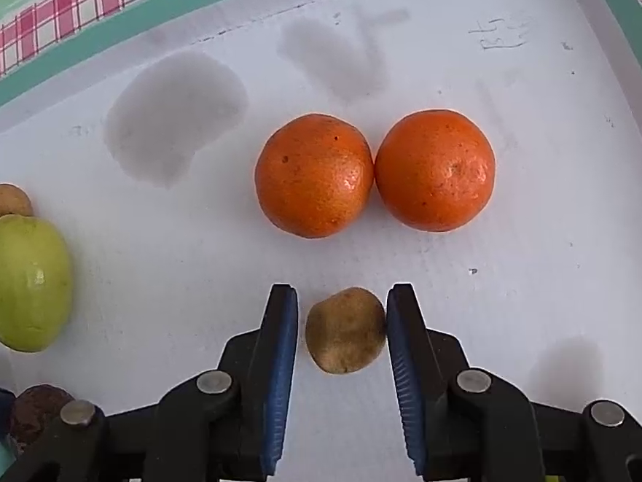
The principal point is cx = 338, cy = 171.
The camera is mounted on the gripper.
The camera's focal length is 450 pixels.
Input: camera frame is x forward, y right, z up. where is the kiwi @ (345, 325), in cm?
Output: (12.0, 0.2, -3.9)
